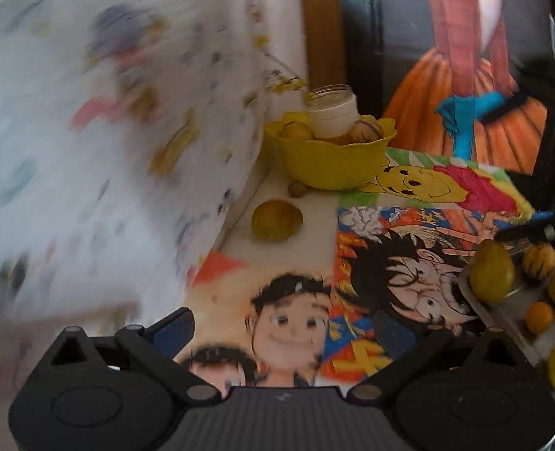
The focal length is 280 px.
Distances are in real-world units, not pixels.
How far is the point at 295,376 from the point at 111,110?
23.1cm

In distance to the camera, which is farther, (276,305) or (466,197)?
(466,197)

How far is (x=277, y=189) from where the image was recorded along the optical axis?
46.4 centimetres

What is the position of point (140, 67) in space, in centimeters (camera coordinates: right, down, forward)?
(-8.6, -10.0, 14.2)

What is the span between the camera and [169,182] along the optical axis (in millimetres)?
193

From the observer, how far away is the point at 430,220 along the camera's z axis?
0.349 m

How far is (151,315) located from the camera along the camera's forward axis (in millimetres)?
181

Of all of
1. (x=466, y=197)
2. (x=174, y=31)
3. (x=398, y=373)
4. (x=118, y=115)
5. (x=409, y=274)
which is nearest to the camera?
(x=398, y=373)

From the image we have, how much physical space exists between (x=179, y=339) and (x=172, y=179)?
12.5 centimetres

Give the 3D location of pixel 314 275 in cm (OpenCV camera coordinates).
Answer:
(4.0, 5.5, 30.4)

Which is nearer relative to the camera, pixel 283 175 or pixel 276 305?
pixel 276 305

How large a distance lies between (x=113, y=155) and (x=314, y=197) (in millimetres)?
337

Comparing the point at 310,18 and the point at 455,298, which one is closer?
the point at 455,298

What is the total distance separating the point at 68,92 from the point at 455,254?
15.64 inches

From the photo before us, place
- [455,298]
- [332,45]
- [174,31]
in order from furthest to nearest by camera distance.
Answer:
[332,45] → [455,298] → [174,31]

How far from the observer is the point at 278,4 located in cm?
42.9

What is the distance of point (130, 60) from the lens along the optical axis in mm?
133

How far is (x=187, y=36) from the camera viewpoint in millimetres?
177

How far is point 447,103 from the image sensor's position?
645mm

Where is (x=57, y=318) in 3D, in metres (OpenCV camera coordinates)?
(-0.110, 0.044, 0.103)

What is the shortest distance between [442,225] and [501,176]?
1.007ft

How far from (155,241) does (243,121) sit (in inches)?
7.89

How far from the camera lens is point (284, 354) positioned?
0.228m
